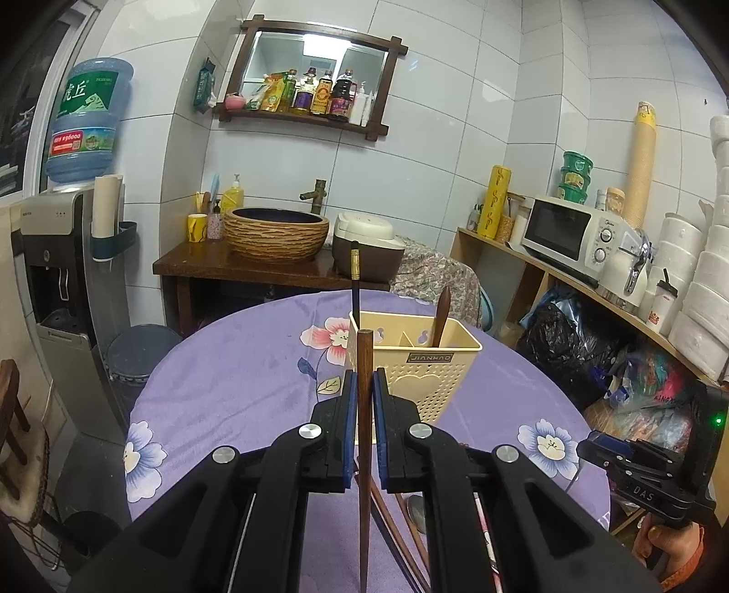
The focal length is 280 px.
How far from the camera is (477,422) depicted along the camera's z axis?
0.39 m

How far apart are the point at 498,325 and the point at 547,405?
888 mm

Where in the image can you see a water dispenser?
(59, 274)

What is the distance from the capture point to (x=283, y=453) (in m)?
0.07

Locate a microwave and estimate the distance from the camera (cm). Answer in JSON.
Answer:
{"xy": [574, 233], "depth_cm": 79.1}

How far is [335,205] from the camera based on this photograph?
3.974ft

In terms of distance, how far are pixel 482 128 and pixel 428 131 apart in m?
0.33

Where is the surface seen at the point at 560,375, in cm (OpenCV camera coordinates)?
(61.2, 21.6, 70.7)

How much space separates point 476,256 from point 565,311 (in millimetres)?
777

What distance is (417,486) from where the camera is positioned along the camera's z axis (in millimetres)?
64

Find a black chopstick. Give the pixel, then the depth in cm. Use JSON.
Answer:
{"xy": [354, 274], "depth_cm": 29.6}

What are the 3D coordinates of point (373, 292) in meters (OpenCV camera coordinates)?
(0.021, -0.037, 0.732)

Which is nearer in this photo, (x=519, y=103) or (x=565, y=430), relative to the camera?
(x=565, y=430)

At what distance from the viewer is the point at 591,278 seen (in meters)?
0.73

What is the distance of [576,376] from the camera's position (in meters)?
0.67

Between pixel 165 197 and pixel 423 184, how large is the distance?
1.12 meters

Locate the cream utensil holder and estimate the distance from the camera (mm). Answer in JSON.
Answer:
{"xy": [423, 365], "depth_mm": 279}

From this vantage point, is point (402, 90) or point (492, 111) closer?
point (402, 90)

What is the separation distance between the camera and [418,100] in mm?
1053

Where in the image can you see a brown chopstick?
(363, 355)

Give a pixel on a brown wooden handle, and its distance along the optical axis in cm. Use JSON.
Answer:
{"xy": [440, 314], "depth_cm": 33.0}

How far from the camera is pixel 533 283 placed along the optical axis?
1.10 meters

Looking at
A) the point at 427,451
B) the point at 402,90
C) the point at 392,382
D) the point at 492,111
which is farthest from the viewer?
the point at 492,111
